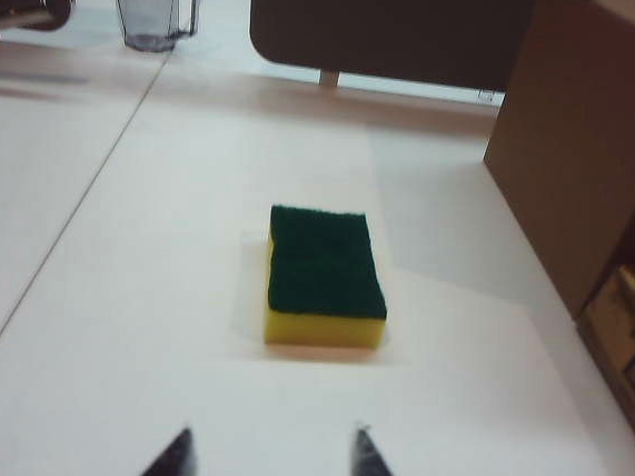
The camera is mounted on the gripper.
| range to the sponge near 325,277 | 12.1 inches |
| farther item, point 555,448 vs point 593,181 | point 593,181 |
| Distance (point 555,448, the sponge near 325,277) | 6.1 inches |
